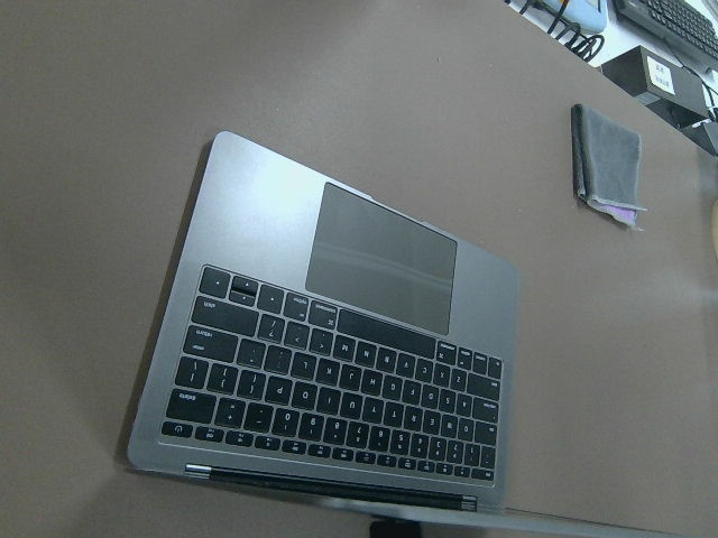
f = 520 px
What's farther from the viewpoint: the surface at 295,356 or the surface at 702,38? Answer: The surface at 702,38, by depth.
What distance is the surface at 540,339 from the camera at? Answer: 50.9 cm from the camera.
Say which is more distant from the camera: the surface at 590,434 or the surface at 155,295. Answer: My answer is the surface at 590,434.
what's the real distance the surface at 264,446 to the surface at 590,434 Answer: That's roughly 36.5 cm.
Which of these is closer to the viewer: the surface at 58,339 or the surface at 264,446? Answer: That's the surface at 58,339.
